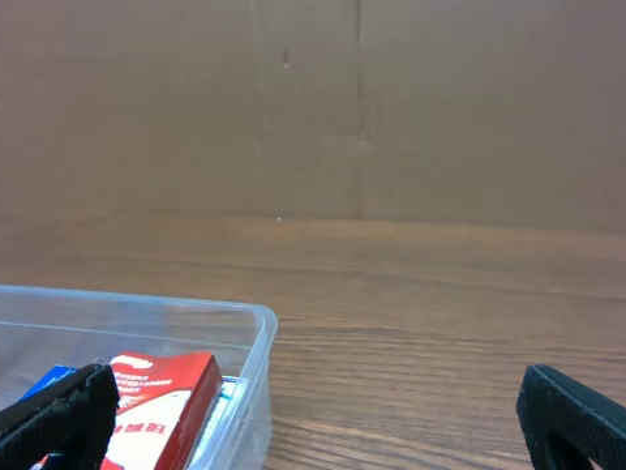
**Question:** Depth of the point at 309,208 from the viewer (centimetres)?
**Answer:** I'd say 66.8 centimetres.

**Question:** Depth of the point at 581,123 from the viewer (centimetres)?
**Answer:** I'd say 52.2 centimetres.

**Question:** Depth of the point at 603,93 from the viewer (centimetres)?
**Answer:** I'd say 50.2 centimetres.

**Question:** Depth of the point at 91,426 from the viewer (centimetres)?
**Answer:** I'd say 8.6 centimetres.

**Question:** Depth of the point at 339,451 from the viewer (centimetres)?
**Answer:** I'd say 29.3 centimetres.

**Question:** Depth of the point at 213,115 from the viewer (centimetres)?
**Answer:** I'd say 63.6 centimetres.

